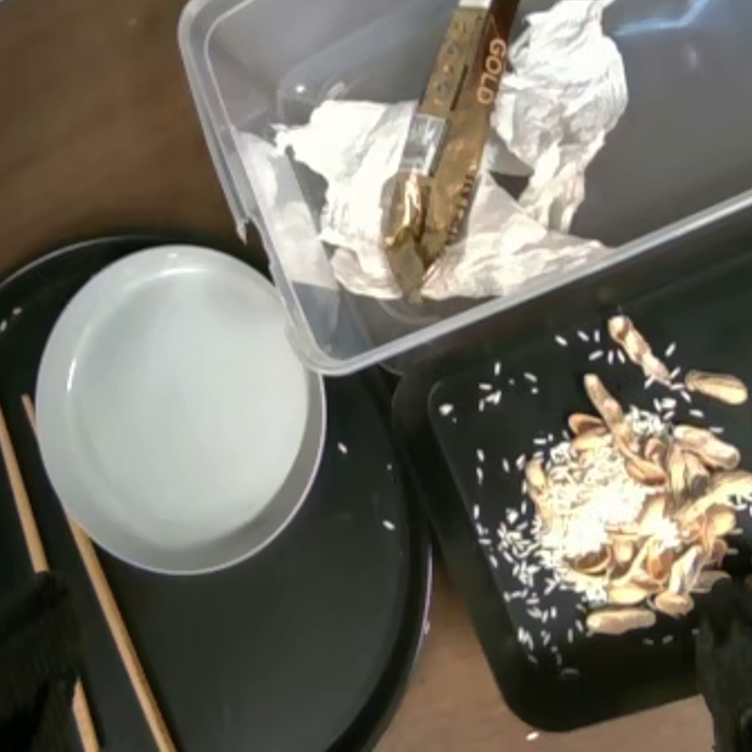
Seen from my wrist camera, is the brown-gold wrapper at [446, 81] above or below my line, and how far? 4.1 cm up
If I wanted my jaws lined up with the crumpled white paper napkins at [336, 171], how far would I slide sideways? 2.8 cm to the left
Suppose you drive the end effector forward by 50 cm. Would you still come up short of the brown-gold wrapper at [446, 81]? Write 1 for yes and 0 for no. 0
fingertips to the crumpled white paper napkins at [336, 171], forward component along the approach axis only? 31.8 cm
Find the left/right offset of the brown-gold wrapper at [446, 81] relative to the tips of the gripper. 2.8 cm to the right
